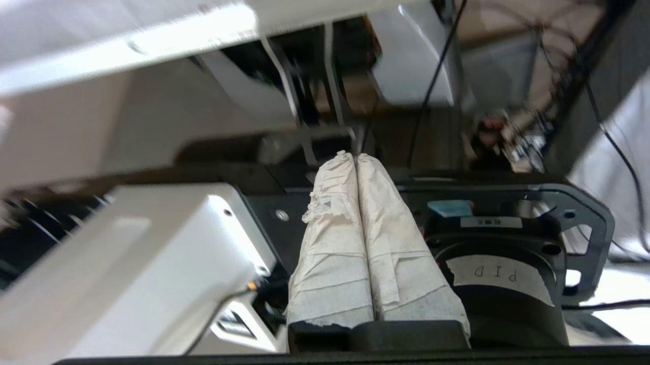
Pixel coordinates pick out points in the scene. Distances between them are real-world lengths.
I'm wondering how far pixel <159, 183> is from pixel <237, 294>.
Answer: 16.0 centimeters
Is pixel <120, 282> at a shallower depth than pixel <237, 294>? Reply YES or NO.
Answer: YES
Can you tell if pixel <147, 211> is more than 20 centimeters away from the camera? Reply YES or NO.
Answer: YES
